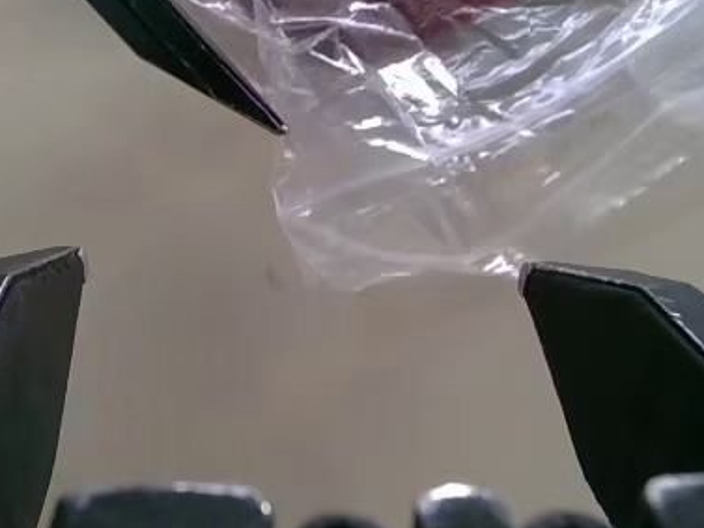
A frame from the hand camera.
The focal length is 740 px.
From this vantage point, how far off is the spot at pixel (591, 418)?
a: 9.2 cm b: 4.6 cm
a
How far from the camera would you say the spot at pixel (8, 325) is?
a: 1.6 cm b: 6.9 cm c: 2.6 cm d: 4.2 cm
b
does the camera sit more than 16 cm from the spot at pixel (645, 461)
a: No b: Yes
a
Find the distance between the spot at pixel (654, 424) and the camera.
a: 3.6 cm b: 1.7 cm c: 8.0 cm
c
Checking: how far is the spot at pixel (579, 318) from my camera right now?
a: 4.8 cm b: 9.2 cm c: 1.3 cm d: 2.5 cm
b
